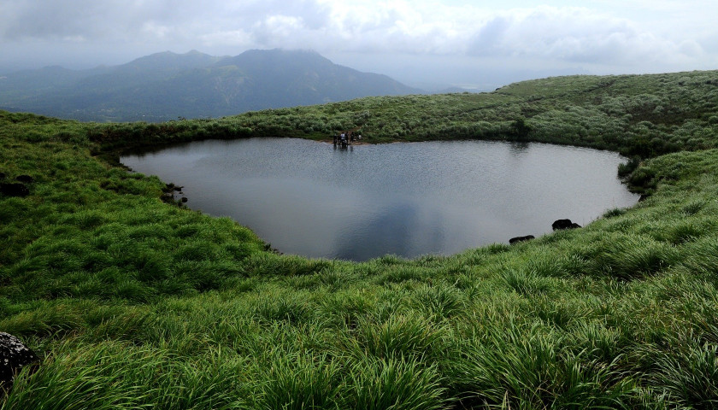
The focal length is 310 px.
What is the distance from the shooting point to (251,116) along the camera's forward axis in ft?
164

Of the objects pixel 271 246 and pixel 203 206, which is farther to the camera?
pixel 203 206

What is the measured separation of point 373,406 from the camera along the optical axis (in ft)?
9.53

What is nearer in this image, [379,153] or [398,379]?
[398,379]

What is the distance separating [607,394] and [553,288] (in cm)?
453

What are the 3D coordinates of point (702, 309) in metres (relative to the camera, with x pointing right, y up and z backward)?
(4.29, -1.31, -3.92)

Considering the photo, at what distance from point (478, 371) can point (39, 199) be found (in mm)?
20860

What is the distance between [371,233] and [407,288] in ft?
25.4

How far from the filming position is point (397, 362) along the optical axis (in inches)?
141

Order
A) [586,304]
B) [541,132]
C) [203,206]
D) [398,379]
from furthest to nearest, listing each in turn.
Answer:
[541,132] > [203,206] > [586,304] > [398,379]

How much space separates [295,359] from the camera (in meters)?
4.29

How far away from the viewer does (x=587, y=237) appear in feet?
37.2

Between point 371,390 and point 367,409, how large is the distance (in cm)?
17

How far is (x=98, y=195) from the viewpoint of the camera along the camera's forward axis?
17.1 metres

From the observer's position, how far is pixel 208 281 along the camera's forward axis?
10234mm

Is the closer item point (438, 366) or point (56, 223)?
point (438, 366)

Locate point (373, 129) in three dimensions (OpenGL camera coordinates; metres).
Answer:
(2.10, 10.61, -44.03)

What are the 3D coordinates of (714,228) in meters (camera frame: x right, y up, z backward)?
(9.58, -0.63, -8.47)

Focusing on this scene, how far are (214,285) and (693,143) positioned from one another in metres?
45.2

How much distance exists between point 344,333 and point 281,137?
3787 cm

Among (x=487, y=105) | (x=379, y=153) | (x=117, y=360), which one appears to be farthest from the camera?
(x=487, y=105)

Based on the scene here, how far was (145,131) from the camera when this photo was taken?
35281mm

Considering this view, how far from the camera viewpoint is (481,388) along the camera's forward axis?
324 centimetres
